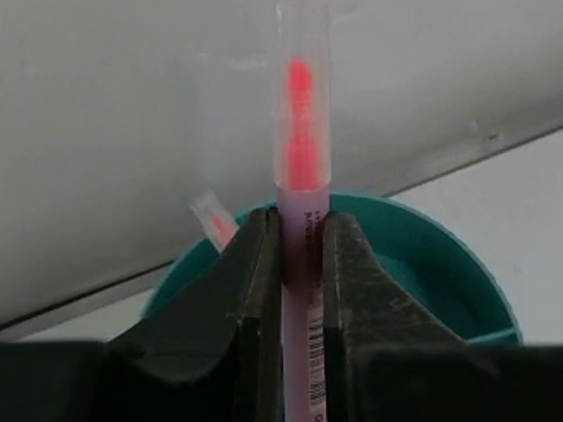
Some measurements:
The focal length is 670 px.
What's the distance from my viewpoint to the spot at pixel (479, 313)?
256 mm.

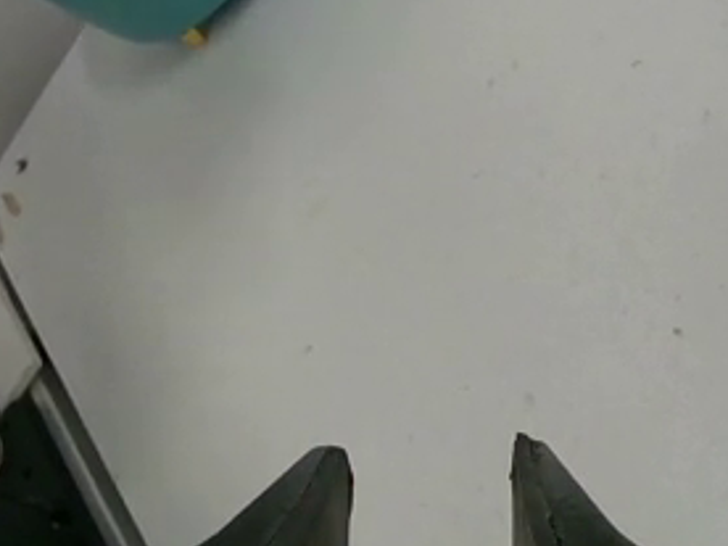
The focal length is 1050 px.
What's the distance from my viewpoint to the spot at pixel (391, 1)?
461 mm.

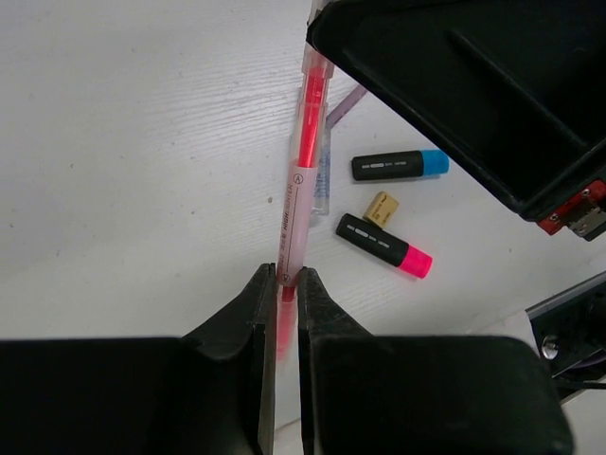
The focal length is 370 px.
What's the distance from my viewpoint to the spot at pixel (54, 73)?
297 mm.

